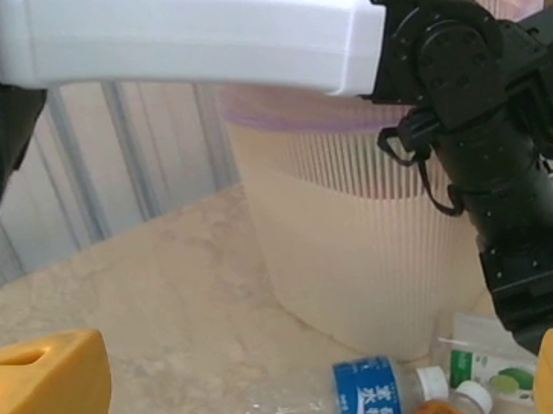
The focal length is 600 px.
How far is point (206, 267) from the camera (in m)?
0.693
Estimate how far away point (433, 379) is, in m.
0.483
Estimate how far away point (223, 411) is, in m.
0.529
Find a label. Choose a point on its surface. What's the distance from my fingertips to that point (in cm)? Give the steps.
Where the fingertips would meet: pixel (322, 357), depth ~ 9.4 cm
Label: pixel (367, 391), depth ~ 46.1 cm
Ahead = object depth - fingertip depth = 46.1 - 9.4 = 36.7 cm
Right of the fingertips ~ 3.8 cm
Down from the fingertips ~ 16.0 cm
Distance = sqrt(ahead**2 + right**2 + down**2) = sqrt(36.7**2 + 3.8**2 + 16.0**2) = 40.2 cm
